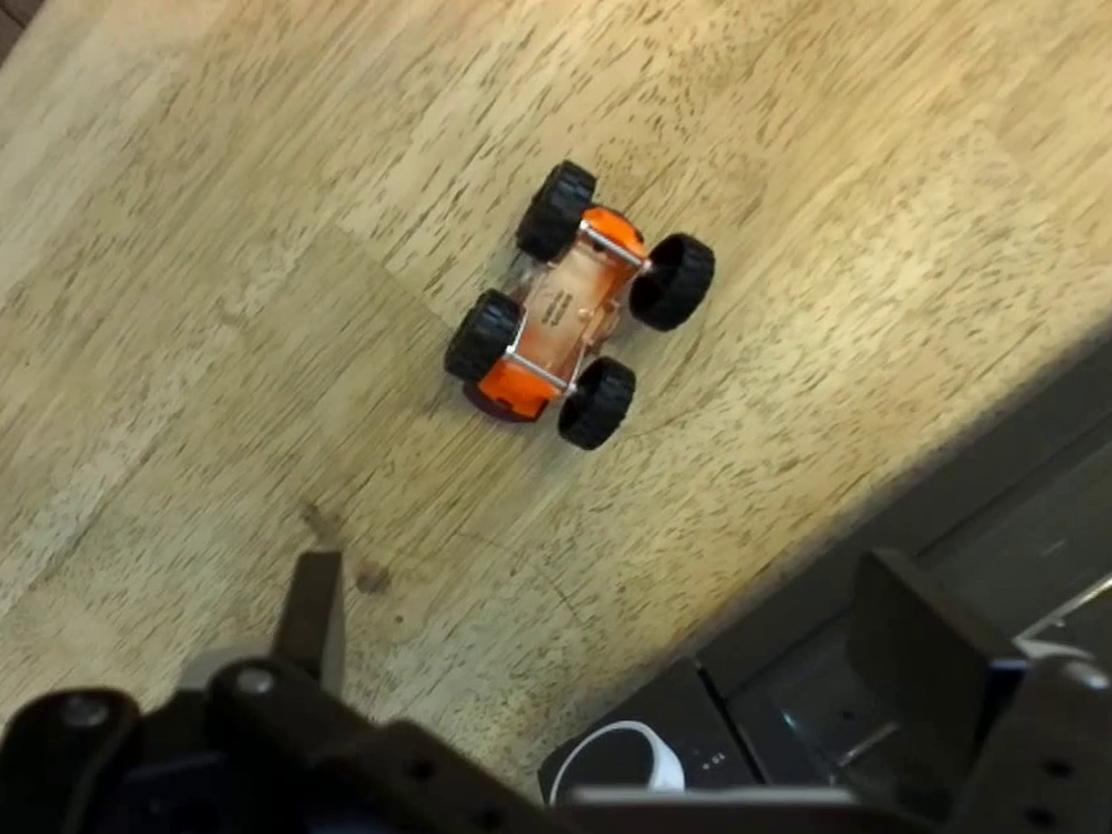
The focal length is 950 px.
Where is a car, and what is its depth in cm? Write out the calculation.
Position in the image: (528, 362)
Edges: (511, 419), (632, 225)
Span in pixels = √((632 − 511)² + (419 − 225)²) = 229 px
Actual span ≈ 7.0 cm
Depth = focal length × actual span ÷ span in pixels = 950 × 7.0 ÷ 229 = 29.0 cm
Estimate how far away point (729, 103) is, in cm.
28.6
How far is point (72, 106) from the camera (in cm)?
29.3
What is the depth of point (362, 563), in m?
0.342
